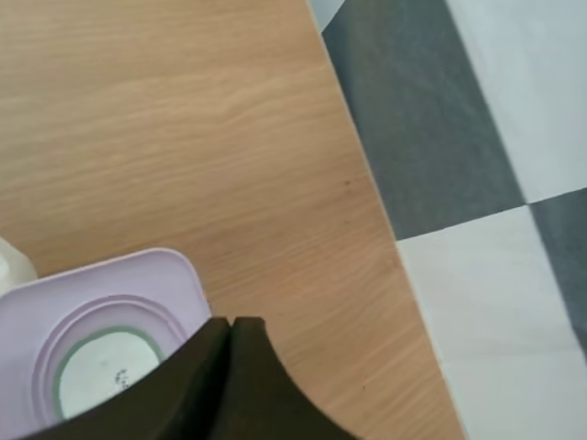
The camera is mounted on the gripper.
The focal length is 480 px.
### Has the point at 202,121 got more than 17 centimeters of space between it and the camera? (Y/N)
Y

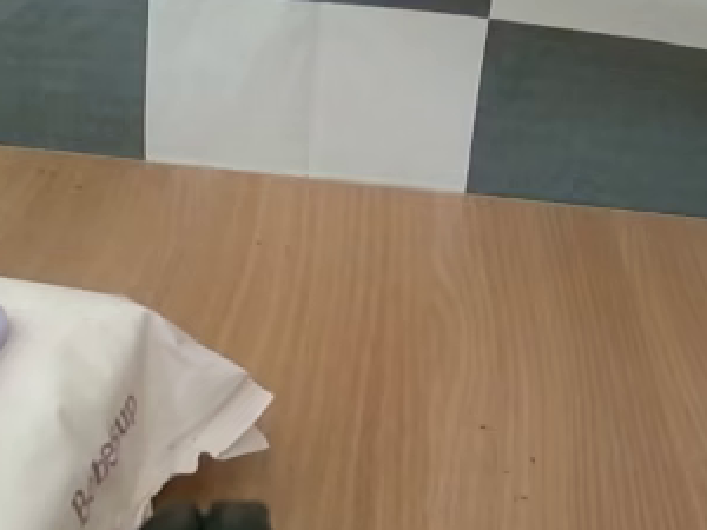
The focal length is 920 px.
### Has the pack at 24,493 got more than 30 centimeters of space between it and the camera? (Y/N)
N

